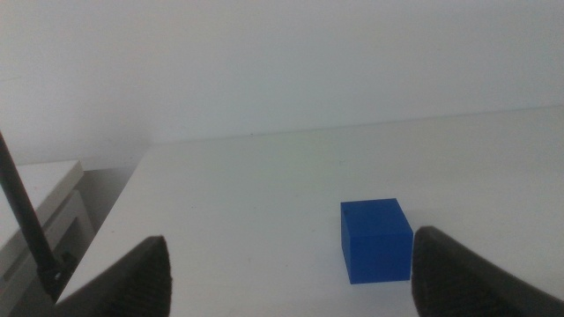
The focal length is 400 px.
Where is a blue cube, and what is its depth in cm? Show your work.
Pixel: (378, 239)
Endpoints: (374, 200), (380, 282)
Apparent size = √((380 − 374)² + (282 − 200)²) = 82 px
True size ≈ 7.1 cm
Depth = focal length × true size ÷ apparent size = 400 × 7.1 ÷ 82 = 34.6 cm
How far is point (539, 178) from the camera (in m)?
0.47
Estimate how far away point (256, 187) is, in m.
0.51
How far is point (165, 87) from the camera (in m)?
0.61
